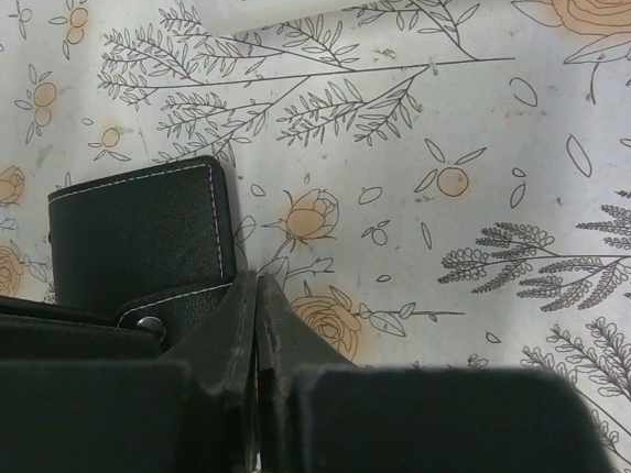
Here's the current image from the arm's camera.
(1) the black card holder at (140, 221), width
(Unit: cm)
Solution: That'd be about 4.3 cm.
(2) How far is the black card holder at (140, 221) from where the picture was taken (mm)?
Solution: The camera is 163 mm from the black card holder at (140, 221).
